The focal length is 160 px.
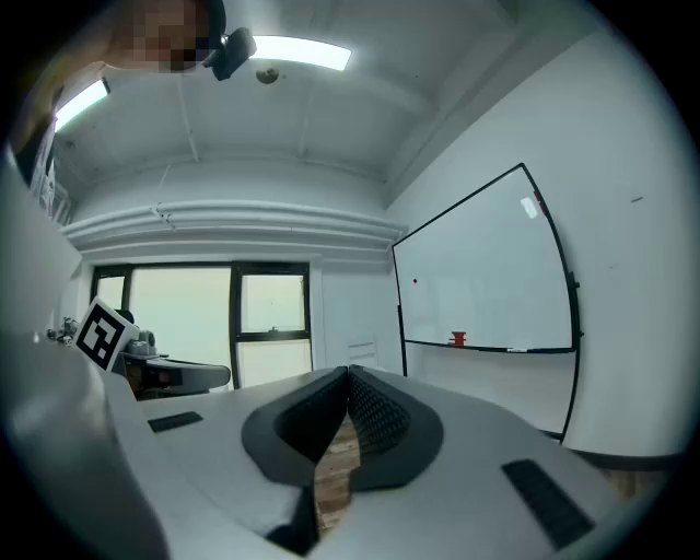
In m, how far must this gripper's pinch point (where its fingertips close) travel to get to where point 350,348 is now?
1.822

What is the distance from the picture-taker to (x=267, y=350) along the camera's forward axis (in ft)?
5.703

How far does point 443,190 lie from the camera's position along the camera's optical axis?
1.328 metres

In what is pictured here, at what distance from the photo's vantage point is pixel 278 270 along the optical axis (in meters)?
1.933

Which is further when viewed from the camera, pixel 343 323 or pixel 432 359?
pixel 343 323

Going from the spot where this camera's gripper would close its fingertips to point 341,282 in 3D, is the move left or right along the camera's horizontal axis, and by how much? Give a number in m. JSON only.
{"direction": "left", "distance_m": 0.083}

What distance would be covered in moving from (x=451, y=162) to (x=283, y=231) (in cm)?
182.1

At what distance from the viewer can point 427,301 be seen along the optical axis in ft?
3.844

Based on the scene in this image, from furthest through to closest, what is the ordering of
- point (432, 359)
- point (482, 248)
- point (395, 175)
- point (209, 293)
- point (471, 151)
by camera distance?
point (395, 175) → point (209, 293) → point (432, 359) → point (471, 151) → point (482, 248)

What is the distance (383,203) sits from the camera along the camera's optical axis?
2316 mm

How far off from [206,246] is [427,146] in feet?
9.394

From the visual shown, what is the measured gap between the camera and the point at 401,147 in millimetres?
1997

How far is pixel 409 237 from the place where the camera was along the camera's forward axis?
4.434ft

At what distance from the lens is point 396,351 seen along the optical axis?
196.3 cm

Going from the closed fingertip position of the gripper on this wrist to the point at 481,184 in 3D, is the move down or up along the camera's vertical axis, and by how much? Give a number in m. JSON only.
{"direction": "up", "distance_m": 0.809}

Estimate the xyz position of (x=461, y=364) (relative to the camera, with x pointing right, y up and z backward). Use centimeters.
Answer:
(93.1, -69.4, -113.9)

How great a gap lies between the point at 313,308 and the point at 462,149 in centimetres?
215.2

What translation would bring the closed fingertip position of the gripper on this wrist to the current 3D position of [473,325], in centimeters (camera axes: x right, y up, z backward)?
(73.4, -20.5, -71.6)

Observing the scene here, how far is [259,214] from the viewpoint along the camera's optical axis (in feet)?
4.492

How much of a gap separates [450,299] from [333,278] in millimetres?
1274

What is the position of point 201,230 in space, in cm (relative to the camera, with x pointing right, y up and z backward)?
(-159.4, 55.7, -139.1)

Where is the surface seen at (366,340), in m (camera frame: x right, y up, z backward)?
(0.206, -0.696, -1.874)

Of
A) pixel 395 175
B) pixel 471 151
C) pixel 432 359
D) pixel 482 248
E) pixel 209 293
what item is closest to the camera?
pixel 482 248

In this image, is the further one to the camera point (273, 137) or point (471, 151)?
point (273, 137)

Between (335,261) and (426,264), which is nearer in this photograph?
(426,264)

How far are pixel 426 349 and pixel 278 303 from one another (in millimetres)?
1731

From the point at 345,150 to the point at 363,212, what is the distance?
1.018 metres
